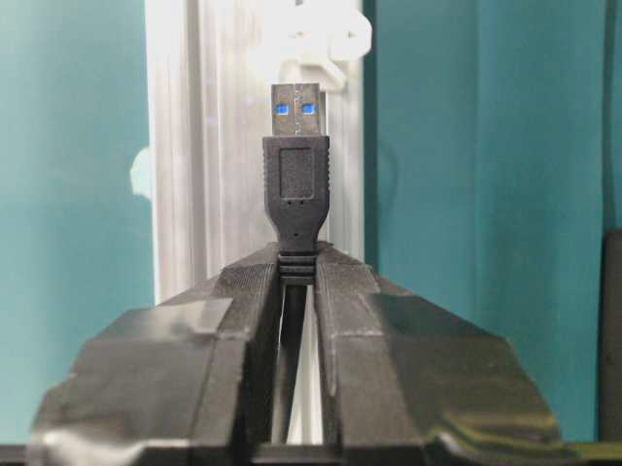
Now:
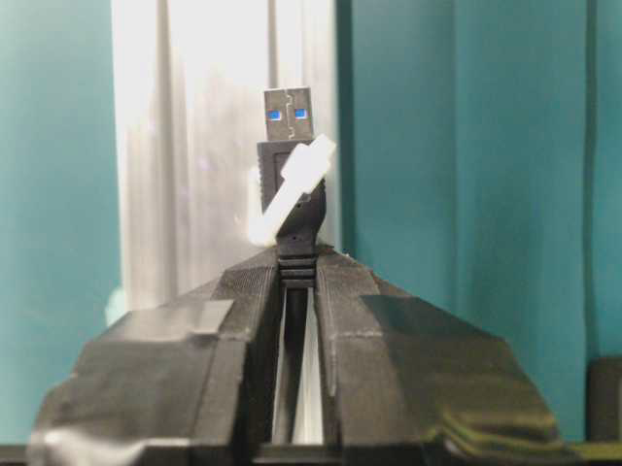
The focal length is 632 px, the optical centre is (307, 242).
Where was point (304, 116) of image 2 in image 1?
moved
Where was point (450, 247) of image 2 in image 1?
[470, 114]
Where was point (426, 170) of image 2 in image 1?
[447, 35]
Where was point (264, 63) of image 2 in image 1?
out of view
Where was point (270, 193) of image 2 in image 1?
moved
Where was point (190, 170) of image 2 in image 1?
[213, 23]
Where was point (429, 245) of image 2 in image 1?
[449, 112]
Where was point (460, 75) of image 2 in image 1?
out of view
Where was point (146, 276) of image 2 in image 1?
[170, 129]
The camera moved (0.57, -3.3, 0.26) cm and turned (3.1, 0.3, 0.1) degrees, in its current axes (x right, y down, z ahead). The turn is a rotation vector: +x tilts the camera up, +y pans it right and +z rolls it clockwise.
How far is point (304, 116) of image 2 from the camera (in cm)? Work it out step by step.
Same point in image 1: it moved, so can't triangulate
Depth by eye: about 14.3 cm
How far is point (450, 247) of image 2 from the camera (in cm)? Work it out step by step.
Same point in image 1: (470, 114)
Lens distortion: small
With the camera's turn undone = (470, 114) rotated by (-3.1, -0.3, -0.1) degrees = (465, 149)
Disparity in y = 149 - 247 = -98 px
Pixels from centre = 149 - 242 = -93 px
Depth = (focal length * move down - pixels from centre * move ahead) / disparity = (632 * (-3.3) - (-93) * 0.26) / (-98) = (-2085.6 - (-24.18)) / (-98) = -2061.42 / (-98) = 21.0 cm
